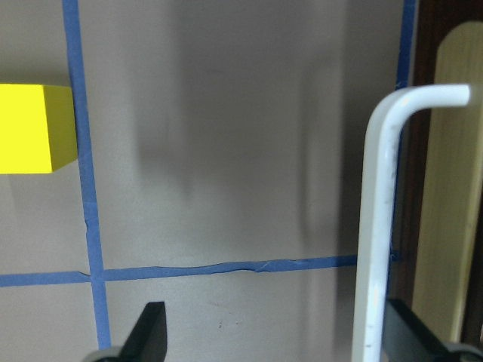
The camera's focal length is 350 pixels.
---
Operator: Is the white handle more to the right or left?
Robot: right
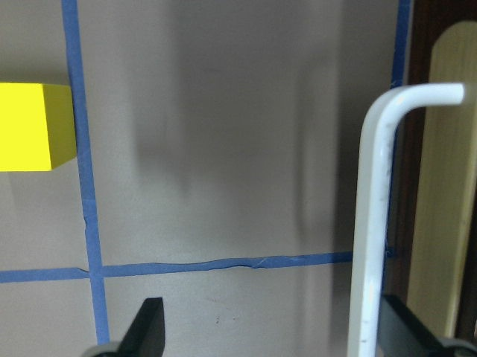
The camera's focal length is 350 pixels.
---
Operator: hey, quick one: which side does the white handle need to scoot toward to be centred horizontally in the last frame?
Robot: left
